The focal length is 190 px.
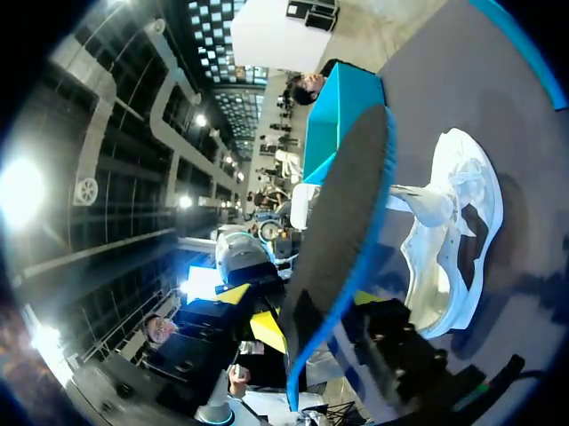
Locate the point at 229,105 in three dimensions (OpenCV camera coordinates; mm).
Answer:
(-2680, -4512, 6135)

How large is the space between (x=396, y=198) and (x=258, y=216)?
3421 mm

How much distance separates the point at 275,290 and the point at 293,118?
22.198ft

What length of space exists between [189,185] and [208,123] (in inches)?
102.15

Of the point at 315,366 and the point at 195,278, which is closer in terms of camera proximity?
the point at 315,366

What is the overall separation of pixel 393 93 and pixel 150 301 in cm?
703.1

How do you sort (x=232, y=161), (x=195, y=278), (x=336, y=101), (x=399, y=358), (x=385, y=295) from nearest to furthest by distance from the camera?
(x=399, y=358) < (x=385, y=295) < (x=336, y=101) < (x=195, y=278) < (x=232, y=161)

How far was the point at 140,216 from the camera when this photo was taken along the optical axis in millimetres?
3913

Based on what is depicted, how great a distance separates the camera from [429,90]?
0.773 ft

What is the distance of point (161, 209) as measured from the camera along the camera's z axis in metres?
4.857

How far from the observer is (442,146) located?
188 mm

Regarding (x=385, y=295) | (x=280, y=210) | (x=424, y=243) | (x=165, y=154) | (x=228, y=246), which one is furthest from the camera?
(x=165, y=154)

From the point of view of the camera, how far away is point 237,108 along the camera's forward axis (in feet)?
20.486

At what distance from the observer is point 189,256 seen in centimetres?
595.3

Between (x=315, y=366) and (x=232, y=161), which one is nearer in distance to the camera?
(x=315, y=366)

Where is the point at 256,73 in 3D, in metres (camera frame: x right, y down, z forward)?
(-1.423, -5.096, 5.007)

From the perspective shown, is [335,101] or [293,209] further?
[293,209]

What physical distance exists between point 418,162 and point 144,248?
6223 mm

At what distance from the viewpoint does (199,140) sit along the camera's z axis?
20.321ft

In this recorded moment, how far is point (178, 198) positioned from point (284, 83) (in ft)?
18.210

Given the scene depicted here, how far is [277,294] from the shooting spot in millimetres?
198

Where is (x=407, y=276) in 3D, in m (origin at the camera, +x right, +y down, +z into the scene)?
(0.218, 0.115, 0.311)

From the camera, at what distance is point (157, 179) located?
4470 mm
